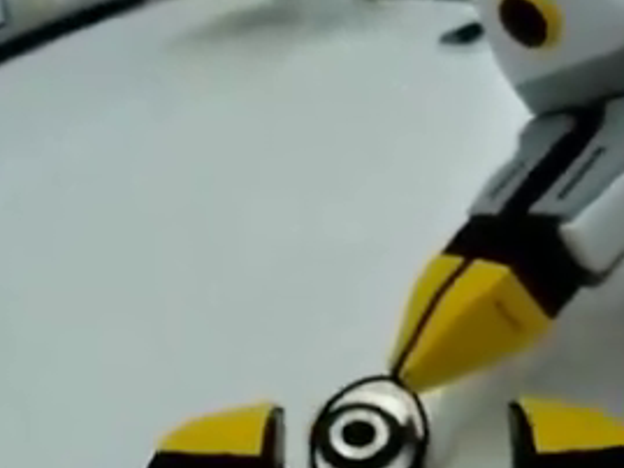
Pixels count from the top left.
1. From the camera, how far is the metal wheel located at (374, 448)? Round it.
Depth: 16 cm.
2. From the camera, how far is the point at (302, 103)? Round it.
Depth: 46 cm.
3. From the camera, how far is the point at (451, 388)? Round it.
Depth: 20 cm.
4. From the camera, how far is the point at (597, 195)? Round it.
Depth: 13 cm.
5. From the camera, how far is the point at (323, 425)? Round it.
Depth: 17 cm.
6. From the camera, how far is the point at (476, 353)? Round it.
Depth: 14 cm.
